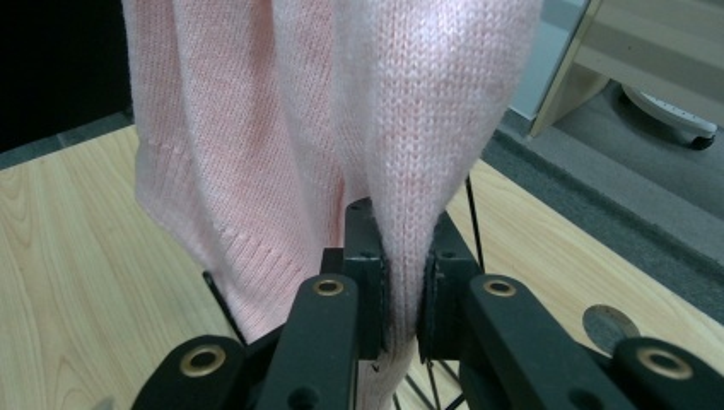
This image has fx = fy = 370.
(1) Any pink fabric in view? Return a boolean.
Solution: true
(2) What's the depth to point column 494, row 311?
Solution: 7 cm
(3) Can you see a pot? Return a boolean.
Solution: false
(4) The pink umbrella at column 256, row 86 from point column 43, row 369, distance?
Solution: not found
